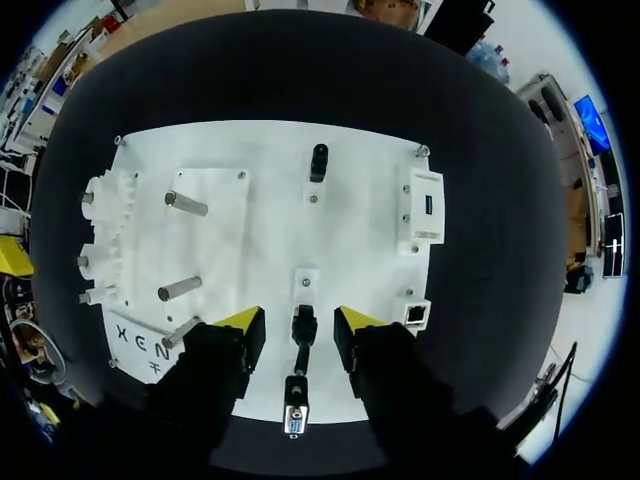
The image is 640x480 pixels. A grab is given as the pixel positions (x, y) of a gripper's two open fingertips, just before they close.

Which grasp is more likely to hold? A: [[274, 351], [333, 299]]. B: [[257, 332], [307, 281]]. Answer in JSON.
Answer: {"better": "A", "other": "slips"}

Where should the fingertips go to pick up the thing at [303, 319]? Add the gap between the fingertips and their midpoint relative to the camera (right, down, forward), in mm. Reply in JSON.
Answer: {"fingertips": [[275, 330], [334, 324]], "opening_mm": 36, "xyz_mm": [-2, 58, 121]}

